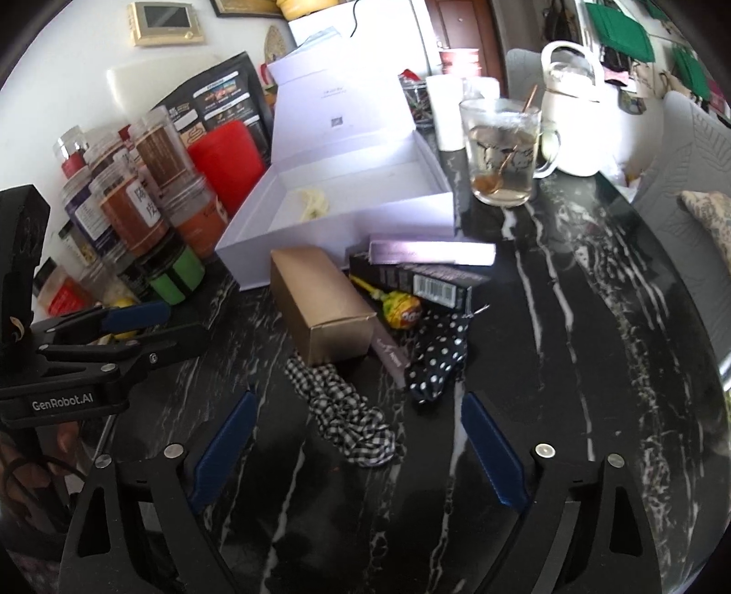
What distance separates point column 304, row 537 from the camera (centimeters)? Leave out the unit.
12.4
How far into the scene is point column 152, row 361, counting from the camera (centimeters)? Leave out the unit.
10.7
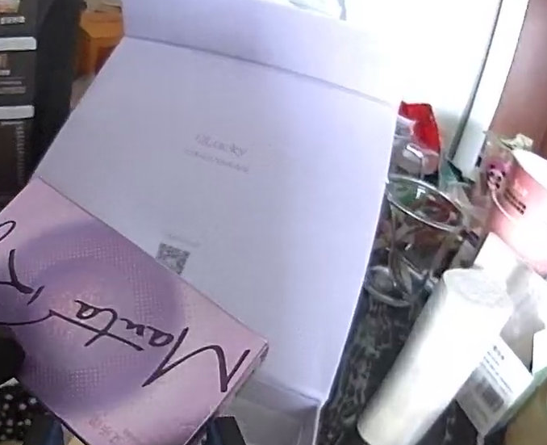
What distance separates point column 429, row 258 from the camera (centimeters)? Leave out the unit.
48.2
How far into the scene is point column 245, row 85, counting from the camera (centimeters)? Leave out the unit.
35.7
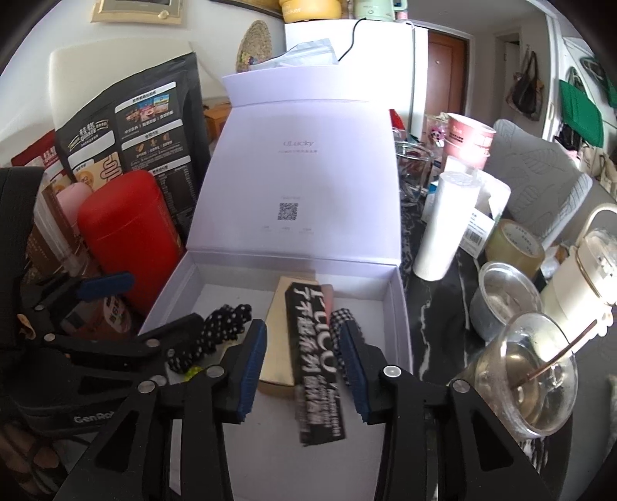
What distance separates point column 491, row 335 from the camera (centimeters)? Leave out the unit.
17.9
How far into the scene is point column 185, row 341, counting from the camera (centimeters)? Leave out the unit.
11.7
